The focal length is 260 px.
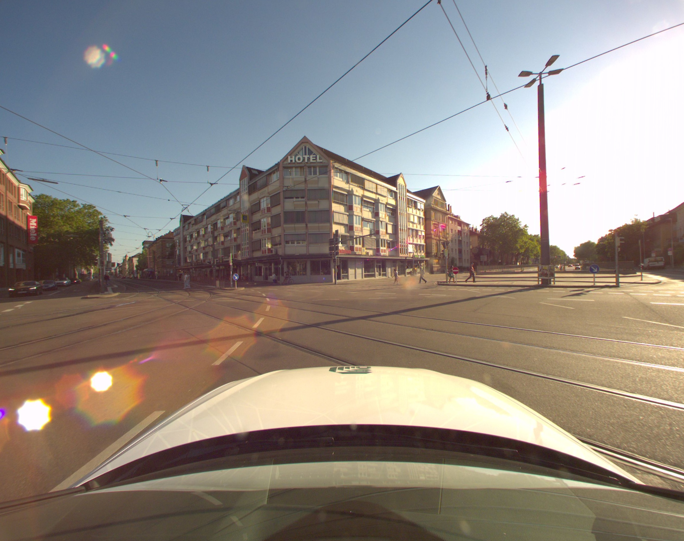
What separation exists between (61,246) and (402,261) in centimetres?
7237

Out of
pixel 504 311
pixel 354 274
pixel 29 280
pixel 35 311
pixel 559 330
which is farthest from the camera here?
pixel 29 280

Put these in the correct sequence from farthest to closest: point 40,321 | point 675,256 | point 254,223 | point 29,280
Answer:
point 675,256, point 29,280, point 254,223, point 40,321

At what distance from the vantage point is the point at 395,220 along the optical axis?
47.7 metres

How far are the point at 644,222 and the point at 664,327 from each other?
9822 cm

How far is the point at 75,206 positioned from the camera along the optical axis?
193 ft

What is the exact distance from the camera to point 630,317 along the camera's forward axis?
23.4 feet

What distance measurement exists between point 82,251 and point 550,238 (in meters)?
87.7

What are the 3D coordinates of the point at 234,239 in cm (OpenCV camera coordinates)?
(-2085, -542, 4754)

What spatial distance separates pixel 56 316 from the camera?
34.8 ft

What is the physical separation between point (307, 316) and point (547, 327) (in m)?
6.85

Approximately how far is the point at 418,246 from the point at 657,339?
49987 millimetres

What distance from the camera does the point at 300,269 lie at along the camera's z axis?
42.9m

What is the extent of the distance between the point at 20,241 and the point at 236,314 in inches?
2311

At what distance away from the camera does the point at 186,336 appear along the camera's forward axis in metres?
6.52

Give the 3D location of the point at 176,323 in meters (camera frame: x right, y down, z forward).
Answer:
(-5.53, 1.73, 8.29)

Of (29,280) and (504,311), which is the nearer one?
(504,311)

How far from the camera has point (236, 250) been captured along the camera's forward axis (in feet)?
157

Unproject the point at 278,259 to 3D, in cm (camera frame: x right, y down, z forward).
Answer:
(-929, -134, 3457)

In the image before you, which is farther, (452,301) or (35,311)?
(35,311)

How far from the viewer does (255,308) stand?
37.2ft

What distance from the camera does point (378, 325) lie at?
7205 millimetres

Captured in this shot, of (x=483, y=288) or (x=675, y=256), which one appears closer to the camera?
(x=483, y=288)
